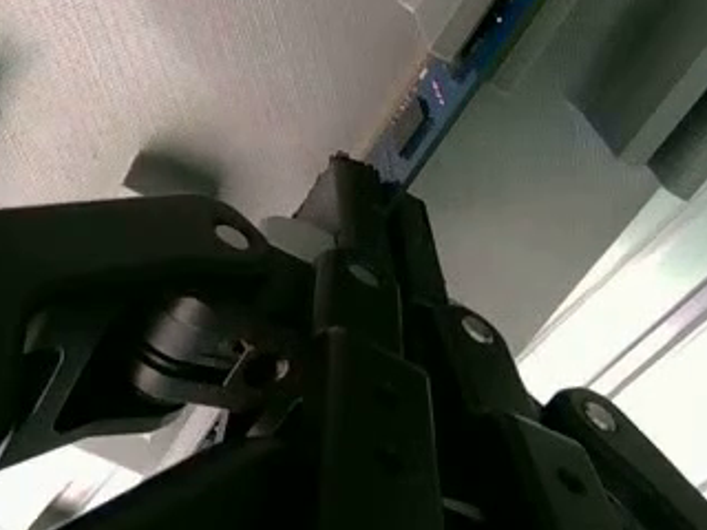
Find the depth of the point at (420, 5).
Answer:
Roughly 5.9 inches.
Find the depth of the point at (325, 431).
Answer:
Roughly 3.4 inches.
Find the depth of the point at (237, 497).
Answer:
Roughly 3.2 inches.
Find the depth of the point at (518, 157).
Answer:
Roughly 6.6 inches.
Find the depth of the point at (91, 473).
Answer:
Roughly 8.4 inches.
